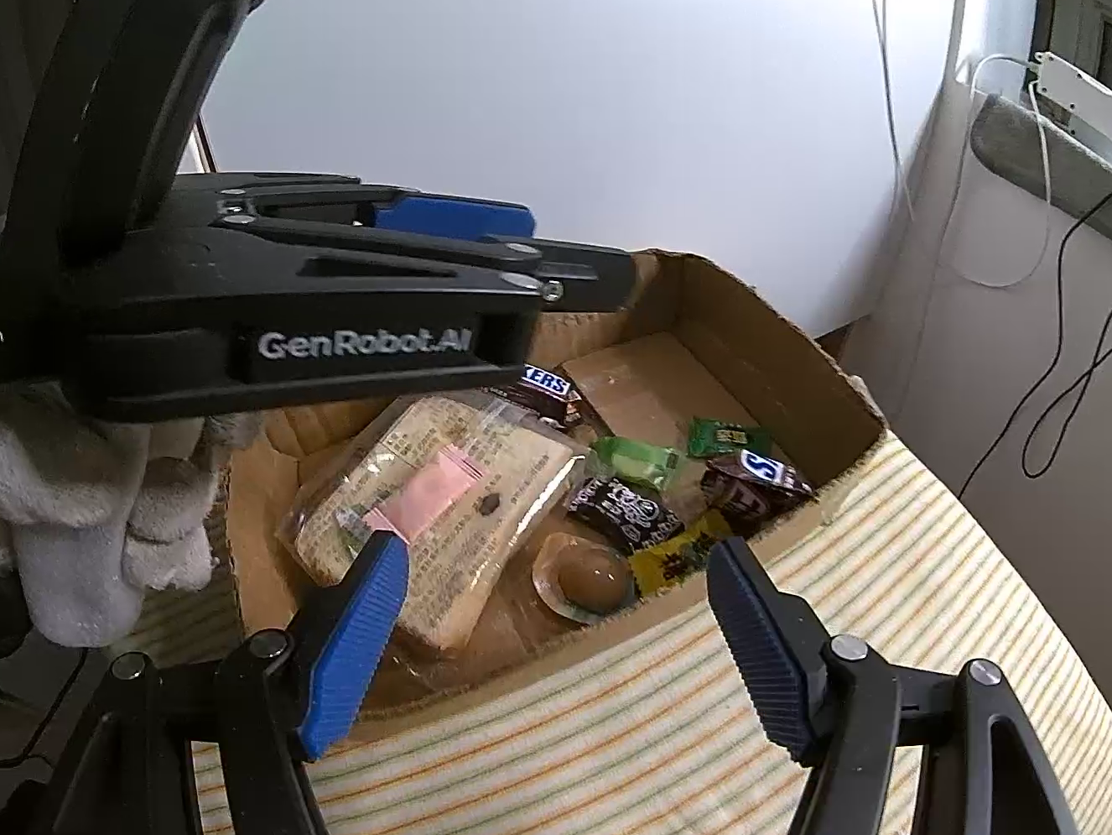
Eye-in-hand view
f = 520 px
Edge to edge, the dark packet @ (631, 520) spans 2.5 centimetres.
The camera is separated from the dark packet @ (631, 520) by 22.0 centimetres.
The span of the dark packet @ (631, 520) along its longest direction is 4.4 centimetres.
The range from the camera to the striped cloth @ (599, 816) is 14.3 centimetres.
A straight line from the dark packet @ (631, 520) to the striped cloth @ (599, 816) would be 12.7 centimetres long.
